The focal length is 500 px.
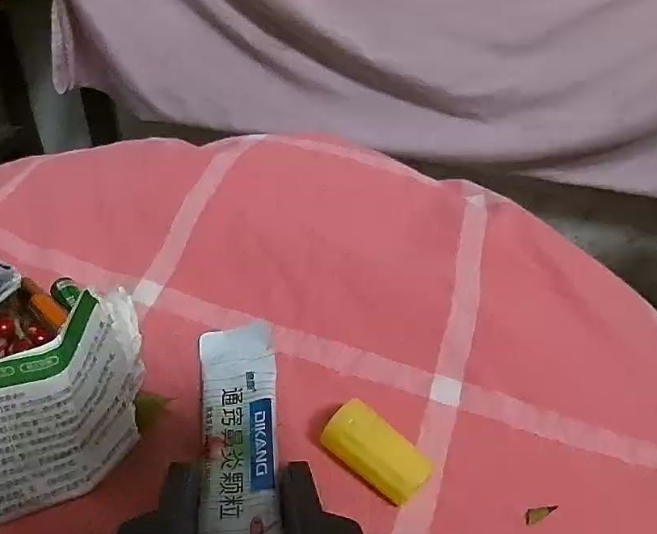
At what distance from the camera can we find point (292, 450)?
125mm

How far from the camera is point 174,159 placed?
0.708 feet

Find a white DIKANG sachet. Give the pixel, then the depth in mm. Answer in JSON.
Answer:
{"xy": [242, 448], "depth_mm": 118}

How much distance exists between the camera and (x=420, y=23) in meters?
0.762

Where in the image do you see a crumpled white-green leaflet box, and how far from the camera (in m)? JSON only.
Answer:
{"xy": [43, 424], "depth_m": 0.105}

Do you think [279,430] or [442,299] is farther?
[442,299]

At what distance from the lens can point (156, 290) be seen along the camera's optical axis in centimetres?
16.8

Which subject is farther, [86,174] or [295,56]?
[295,56]

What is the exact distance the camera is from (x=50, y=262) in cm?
17.5

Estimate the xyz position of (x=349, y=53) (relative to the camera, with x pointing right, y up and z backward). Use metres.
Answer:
(0.049, 0.369, -0.806)

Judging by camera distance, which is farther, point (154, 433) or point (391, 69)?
point (391, 69)

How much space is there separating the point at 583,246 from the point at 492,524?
1022 millimetres

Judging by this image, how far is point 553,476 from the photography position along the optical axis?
0.126 m

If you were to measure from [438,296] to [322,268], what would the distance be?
4.2cm

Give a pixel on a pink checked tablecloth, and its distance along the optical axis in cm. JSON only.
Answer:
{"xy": [317, 230], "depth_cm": 18.8}

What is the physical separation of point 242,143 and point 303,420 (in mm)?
137

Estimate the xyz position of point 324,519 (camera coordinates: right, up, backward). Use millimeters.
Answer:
(1, -51, -92)

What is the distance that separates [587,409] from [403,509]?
0.075 meters

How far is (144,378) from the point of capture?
5.51 inches

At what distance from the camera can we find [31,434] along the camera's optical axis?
4.04 inches

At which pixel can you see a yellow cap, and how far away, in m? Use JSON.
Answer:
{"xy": [376, 462], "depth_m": 0.120}
